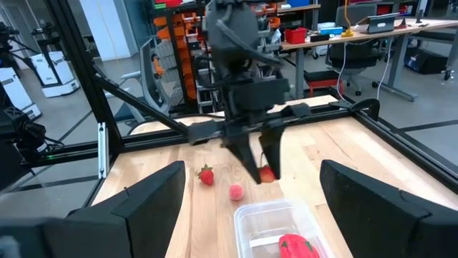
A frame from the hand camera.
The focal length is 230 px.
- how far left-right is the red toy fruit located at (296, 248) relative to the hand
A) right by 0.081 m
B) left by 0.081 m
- A
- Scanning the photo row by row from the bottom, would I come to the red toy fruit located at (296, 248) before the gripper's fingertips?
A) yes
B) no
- A
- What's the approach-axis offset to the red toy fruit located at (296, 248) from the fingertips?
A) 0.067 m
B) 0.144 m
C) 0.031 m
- B
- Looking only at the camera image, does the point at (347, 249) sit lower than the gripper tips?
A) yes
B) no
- A
